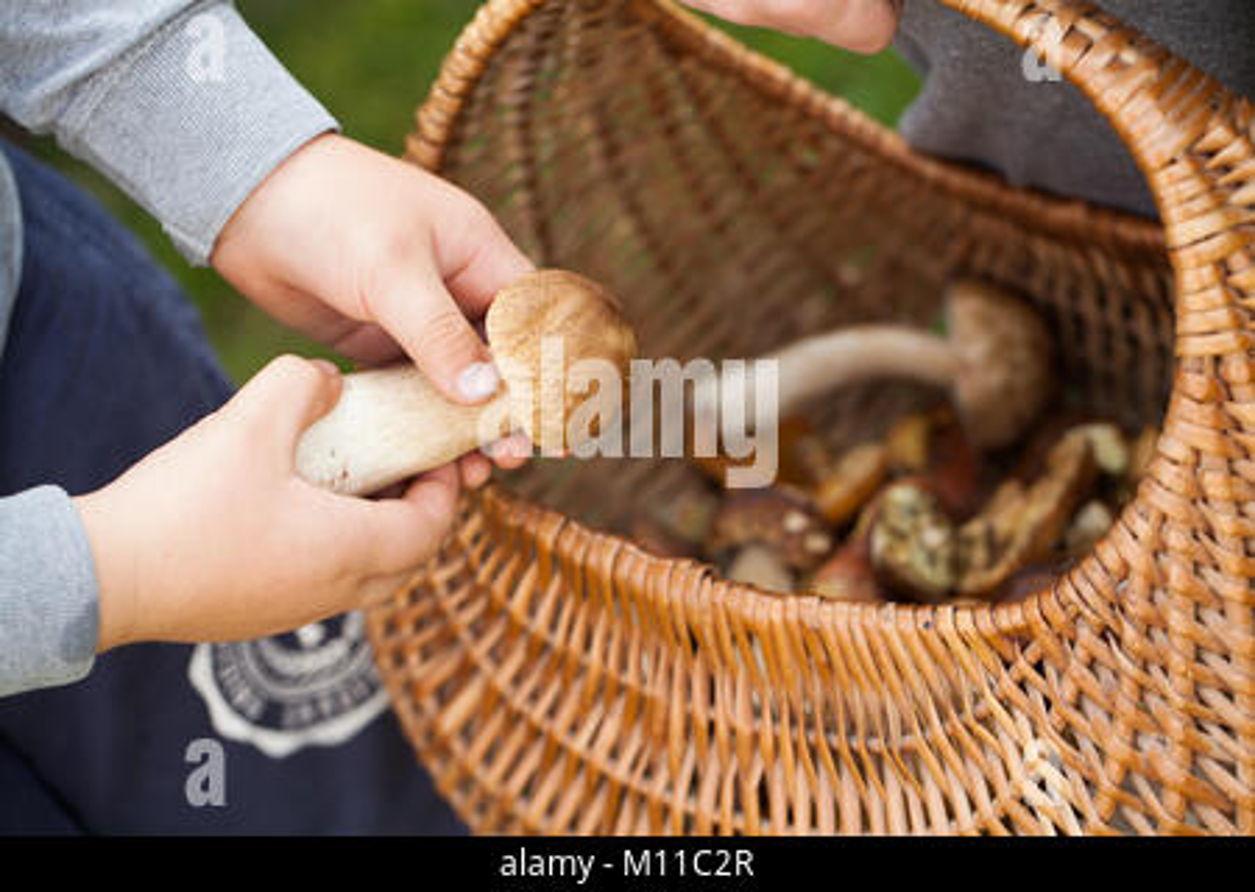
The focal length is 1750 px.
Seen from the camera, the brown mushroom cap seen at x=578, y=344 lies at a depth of 50 cm.
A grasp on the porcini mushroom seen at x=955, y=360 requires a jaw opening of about 6 cm.
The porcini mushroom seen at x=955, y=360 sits 67 cm from the camera.
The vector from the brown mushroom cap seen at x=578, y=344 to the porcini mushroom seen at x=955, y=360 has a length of 22 cm.
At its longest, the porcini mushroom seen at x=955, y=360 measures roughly 13 cm.
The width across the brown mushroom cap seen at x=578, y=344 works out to 5 cm.
